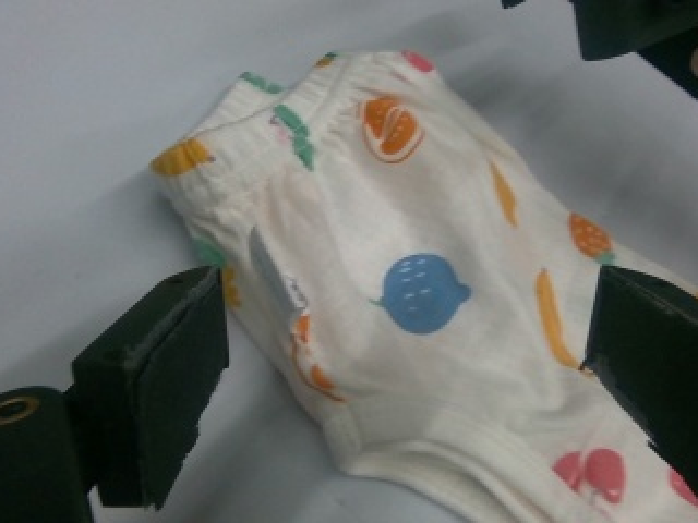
Q: Tell me how far it is between the point at [387, 449] and the point at [347, 118]. Give it in meters.
A: 0.111
Q: Tell me whether the point at [345, 347] is closer to the camera than the point at [33, 393]. Write 1 for yes and 0 for no.
A: 0
Q: Could you check which is nearer to the camera, the point at [347, 118] or the point at [446, 25]?
A: point at [347, 118]
Q: Compare the point at [548, 345] with the point at [387, 449]: which one is closer to the camera?
A: point at [387, 449]
Q: what is distance of the point at [343, 380] to the camera
Give it in meters.
A: 0.128
Q: Estimate, in the real 3D scene, the distance from the point at [343, 380] to the point at [548, 345]. Give it in meters.
A: 0.081
Q: I need the actual distance from the point at [33, 393] to the point at [446, 25], not the on-screen one. Give it in meters.
A: 0.283
